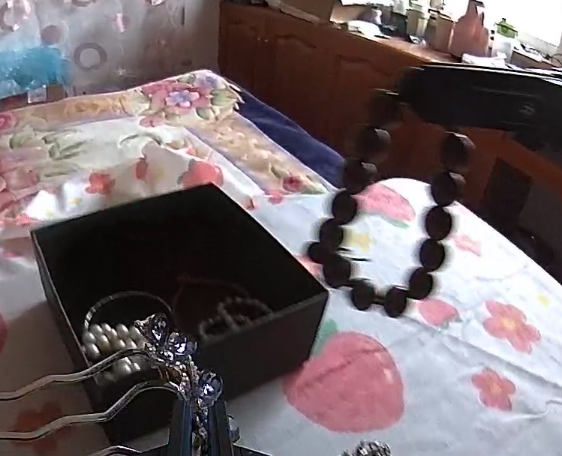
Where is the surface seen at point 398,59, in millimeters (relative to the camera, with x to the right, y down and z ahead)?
(414, -582, 1483)

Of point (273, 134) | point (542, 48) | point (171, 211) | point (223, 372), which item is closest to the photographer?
point (223, 372)

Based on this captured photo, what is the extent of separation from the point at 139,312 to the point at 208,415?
17.8 cm

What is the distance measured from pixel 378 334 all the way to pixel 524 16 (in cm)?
183.5

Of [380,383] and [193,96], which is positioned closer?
[380,383]

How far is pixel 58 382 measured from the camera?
0.732 ft

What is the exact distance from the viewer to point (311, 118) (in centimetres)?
188.9

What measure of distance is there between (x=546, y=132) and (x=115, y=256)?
0.252 meters

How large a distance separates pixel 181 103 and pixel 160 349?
1.295 metres

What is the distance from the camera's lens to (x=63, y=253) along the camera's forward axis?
0.852 ft

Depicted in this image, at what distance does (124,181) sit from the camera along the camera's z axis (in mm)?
909

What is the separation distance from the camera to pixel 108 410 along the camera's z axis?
7.20 inches

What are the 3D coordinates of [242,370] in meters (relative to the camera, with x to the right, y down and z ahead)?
(-0.019, 0.073, 0.228)

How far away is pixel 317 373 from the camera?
0.264 meters

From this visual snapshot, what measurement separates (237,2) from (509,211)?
1520 mm

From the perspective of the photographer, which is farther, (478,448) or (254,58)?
(254,58)

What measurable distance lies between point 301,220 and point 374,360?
0.155m

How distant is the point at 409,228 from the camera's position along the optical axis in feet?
1.377

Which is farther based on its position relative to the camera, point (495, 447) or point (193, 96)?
point (193, 96)

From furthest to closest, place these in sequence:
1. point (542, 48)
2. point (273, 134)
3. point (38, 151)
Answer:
point (542, 48), point (273, 134), point (38, 151)

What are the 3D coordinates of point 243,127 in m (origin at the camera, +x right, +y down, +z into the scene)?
(-0.097, -0.279, 1.254)

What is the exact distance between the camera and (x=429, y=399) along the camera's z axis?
0.260 meters

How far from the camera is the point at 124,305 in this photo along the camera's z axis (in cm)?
27.0
